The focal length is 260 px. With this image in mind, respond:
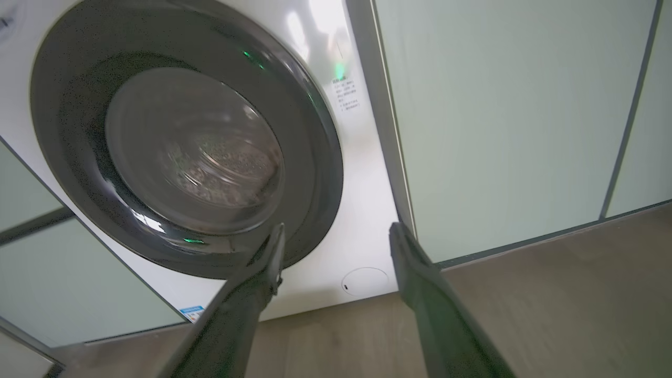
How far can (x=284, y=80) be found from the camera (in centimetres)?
34.3

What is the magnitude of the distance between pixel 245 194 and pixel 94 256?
0.411m

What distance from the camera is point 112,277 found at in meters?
0.605

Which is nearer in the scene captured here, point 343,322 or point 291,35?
point 291,35

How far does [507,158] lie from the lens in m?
0.453

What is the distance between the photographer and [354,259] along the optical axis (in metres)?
0.559

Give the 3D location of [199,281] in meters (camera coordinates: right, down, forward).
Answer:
(-0.309, 0.219, 0.595)

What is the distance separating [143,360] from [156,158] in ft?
2.248

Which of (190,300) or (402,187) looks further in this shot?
(190,300)

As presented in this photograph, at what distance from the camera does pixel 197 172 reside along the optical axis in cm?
46.1

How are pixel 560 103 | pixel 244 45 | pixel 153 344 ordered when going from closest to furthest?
pixel 244 45 → pixel 560 103 → pixel 153 344

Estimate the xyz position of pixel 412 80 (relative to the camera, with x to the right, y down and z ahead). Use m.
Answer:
(0.119, -0.161, 0.386)

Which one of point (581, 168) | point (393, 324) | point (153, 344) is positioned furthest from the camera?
point (153, 344)

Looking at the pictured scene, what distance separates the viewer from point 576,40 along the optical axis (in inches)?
14.03

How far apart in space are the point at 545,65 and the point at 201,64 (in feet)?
1.649

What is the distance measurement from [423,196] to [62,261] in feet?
2.695

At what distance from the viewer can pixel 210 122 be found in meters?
0.411

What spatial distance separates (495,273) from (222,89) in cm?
68.9

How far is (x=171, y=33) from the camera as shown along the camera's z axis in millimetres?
321

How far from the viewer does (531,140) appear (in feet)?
1.430

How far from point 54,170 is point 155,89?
23.2cm

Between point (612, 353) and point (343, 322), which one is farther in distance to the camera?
point (343, 322)

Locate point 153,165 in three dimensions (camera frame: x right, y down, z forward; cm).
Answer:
(-31.8, -3.8, 45.3)
